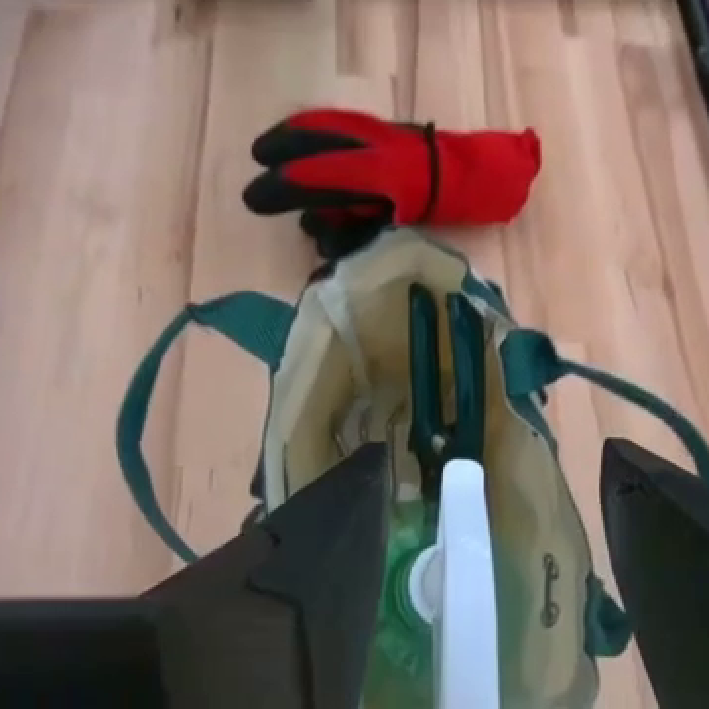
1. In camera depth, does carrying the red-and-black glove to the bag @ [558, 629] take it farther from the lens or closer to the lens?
closer
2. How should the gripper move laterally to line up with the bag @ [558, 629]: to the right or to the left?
right
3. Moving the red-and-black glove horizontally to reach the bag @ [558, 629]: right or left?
right
